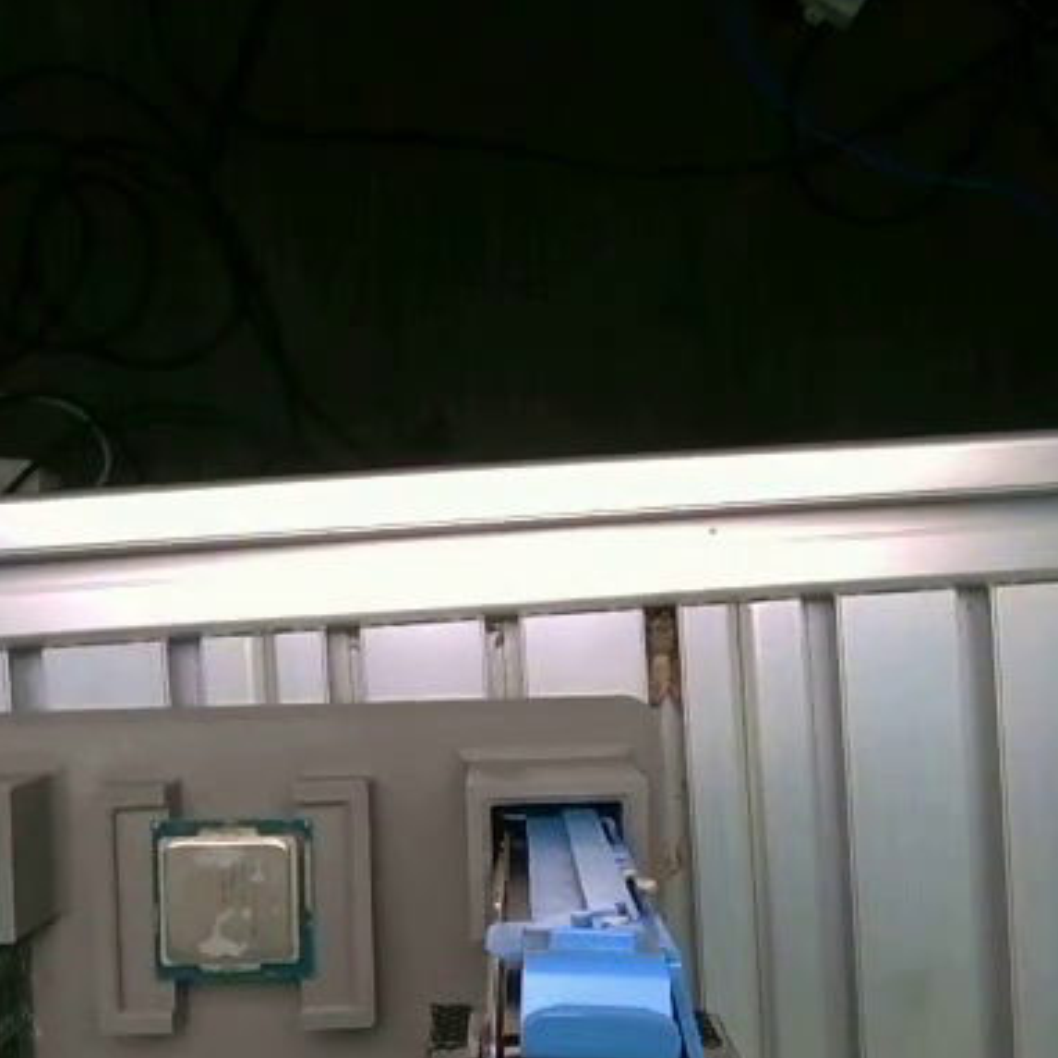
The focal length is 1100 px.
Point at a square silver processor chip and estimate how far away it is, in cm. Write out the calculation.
Location: (228, 879)
Opposite edges: (229, 823), (232, 972)
Size in pixels = √((232 − 229)² + (972 − 823)²) = 149 px
True size ≈ 3.5 cm
Depth = focal length × true size ÷ size in pixels = 1100 × 3.5 ÷ 149 = 25.8 cm
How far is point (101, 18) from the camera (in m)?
1.088
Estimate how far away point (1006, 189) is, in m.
1.105
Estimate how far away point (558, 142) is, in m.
1.092
